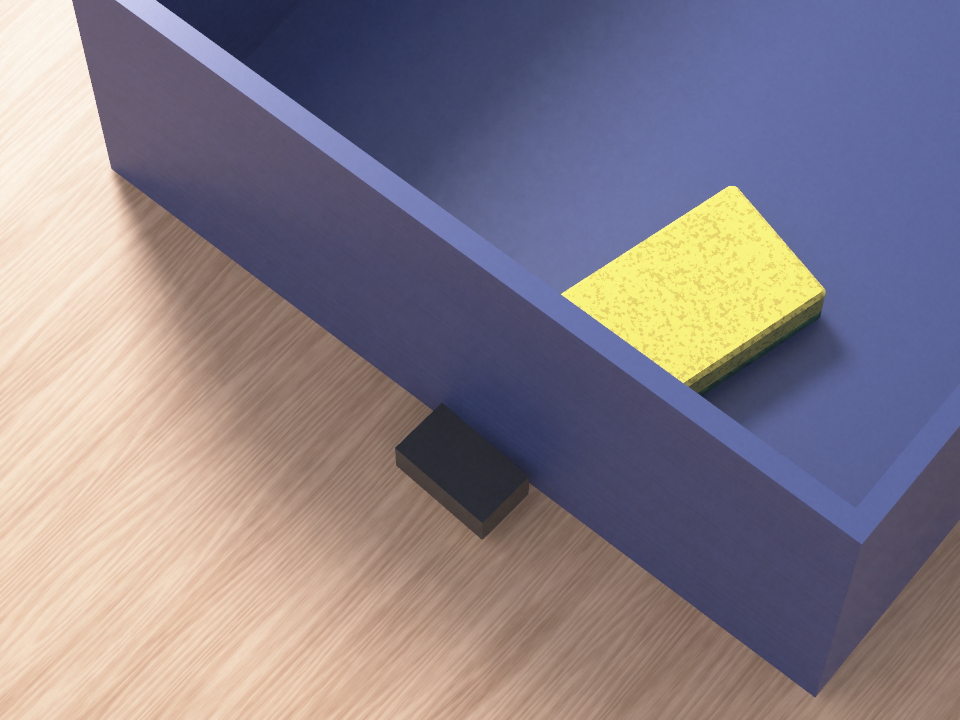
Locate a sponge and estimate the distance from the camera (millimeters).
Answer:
(705, 292), 1283 millimeters

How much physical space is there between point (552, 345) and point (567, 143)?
226 millimetres

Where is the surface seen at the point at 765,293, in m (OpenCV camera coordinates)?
(0.125, -0.029, 1.283)

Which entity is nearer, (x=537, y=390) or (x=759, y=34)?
(x=537, y=390)

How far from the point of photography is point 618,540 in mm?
1251

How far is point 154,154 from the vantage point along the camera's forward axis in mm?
1287

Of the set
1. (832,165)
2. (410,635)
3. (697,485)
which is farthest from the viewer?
(832,165)

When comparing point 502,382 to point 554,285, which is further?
point 554,285

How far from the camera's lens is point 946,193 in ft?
4.369

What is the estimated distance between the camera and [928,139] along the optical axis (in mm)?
1344

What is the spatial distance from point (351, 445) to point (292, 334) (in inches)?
2.38

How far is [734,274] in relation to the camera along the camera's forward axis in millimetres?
1287

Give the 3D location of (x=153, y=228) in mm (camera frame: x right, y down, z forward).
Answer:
(-148, -59, 1328)

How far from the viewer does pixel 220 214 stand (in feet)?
4.221

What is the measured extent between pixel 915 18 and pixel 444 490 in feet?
1.082

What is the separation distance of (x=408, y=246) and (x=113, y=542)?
20.4 centimetres

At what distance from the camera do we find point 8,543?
49.67 inches

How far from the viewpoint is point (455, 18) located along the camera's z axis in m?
1.373
